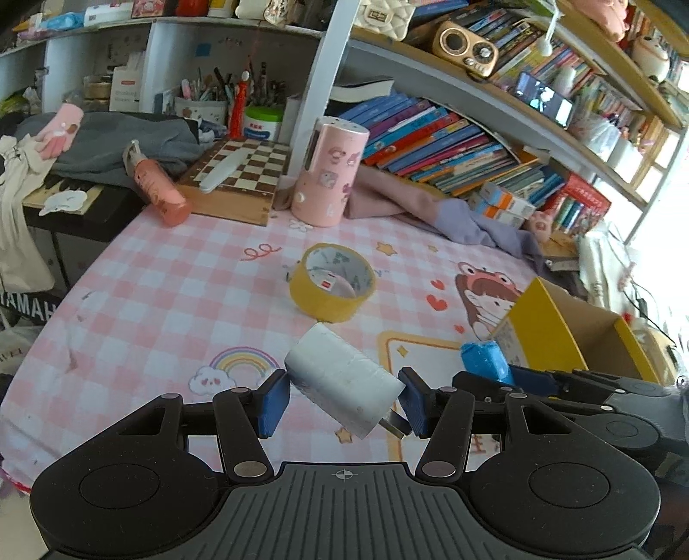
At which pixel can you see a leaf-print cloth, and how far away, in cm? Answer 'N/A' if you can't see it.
N/A

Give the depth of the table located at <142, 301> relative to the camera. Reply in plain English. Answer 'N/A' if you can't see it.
The camera is 28.4 cm from the table located at <142, 301>.

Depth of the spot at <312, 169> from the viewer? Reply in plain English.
Around 42.8 cm.

